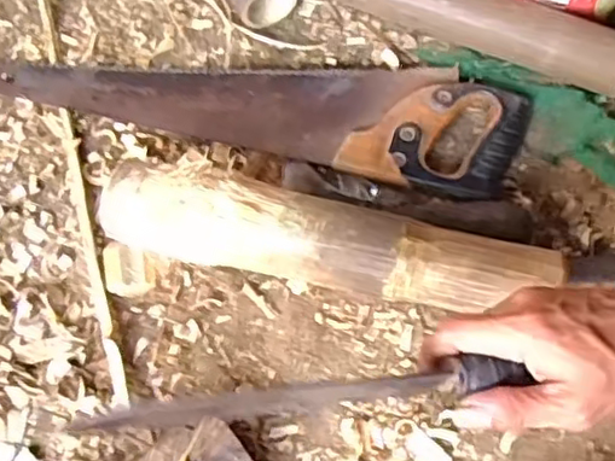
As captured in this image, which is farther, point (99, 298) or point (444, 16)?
point (444, 16)

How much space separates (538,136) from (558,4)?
129 millimetres

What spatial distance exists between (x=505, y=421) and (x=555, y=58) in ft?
1.334

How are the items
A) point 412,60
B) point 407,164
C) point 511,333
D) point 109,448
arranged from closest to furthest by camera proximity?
point 511,333 < point 109,448 < point 407,164 < point 412,60

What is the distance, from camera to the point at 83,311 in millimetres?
633

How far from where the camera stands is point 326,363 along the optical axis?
0.608m

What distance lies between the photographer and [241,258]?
1.986 feet

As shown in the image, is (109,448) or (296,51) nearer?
(109,448)

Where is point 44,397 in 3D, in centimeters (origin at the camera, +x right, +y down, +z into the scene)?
(-20.8, 13.1, 60.0)

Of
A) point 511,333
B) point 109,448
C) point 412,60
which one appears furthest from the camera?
point 412,60

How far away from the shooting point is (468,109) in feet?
2.306

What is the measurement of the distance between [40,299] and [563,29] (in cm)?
51.9

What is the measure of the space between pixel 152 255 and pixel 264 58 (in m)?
0.229

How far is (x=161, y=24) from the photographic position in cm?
75.1

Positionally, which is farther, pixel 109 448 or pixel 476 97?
pixel 476 97

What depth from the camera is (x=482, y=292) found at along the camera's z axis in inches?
22.64

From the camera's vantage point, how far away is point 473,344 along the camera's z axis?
0.411 metres

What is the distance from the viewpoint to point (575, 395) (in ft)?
1.281

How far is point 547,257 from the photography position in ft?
1.886

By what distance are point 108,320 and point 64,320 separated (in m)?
0.036

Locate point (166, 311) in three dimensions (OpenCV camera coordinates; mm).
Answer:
(-118, 68, 636)

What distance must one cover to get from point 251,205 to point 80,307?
175mm

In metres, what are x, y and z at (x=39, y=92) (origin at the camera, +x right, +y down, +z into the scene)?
(-0.255, -0.132, 0.711)
